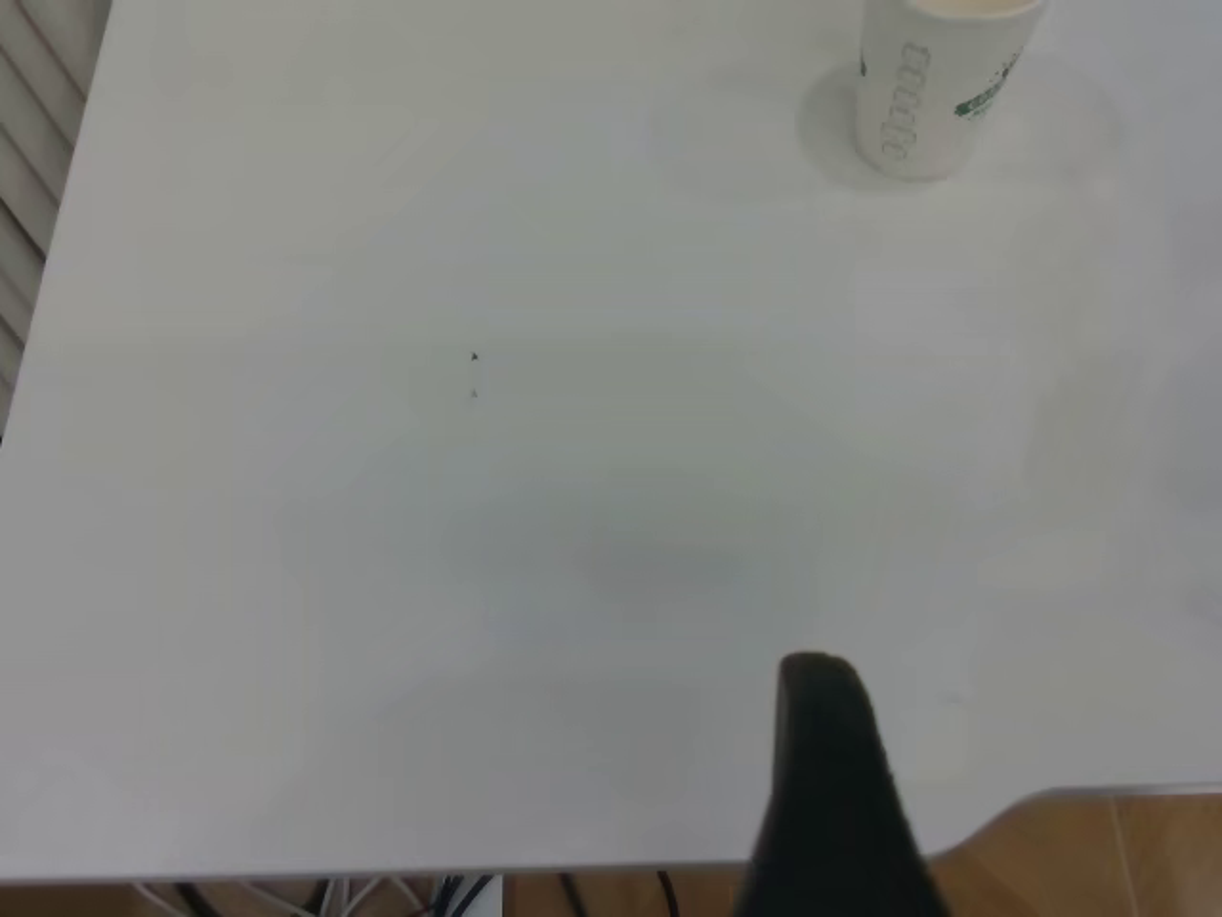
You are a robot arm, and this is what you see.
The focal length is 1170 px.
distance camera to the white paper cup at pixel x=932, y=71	51 centimetres
